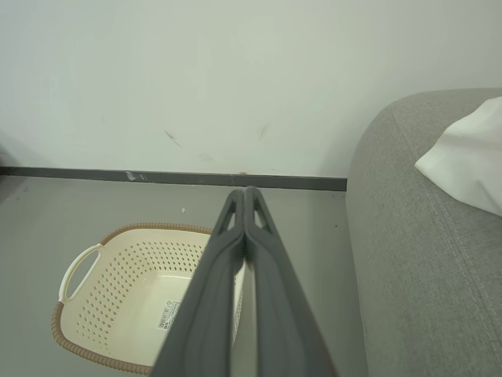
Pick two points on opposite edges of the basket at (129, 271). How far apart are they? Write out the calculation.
Real size ≈ 23.5 cm
Edges: (91, 360), (151, 223)
Size in the image = √((151 - 91)² + (360 - 223)²) = 150 px
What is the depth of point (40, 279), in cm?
62.7
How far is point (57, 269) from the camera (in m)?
0.641
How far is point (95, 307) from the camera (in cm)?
46.3
